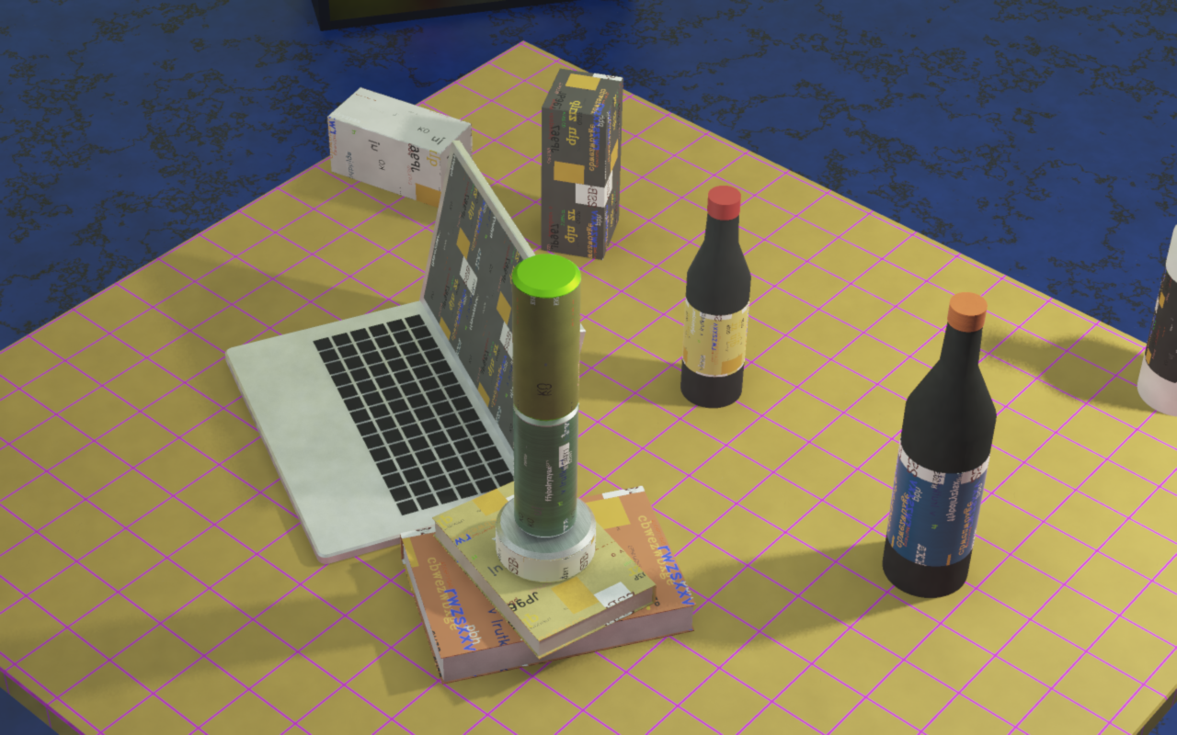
Q: Could you tell me how far apart the can at pixel (545, 336) and the bottle at pixel (716, 308) really are?
[A] 0.37 m [B] 0.71 m [C] 1.38 m
A: [A] 0.37 m
Q: what's the real distance pixel (376, 137) to pixel (180, 282)
[A] 0.41 m [B] 0.63 m [C] 0.26 m
A: [C] 0.26 m
Q: How much more distant than the can at pixel (545, 336) is pixel (888, 385)?
[A] 0.92 m [B] 0.45 m
A: [B] 0.45 m
Q: Out of pixel (604, 604) and pixel (180, 282), which one is the farther away?
[A] pixel (180, 282) [B] pixel (604, 604)
A: [A] pixel (180, 282)
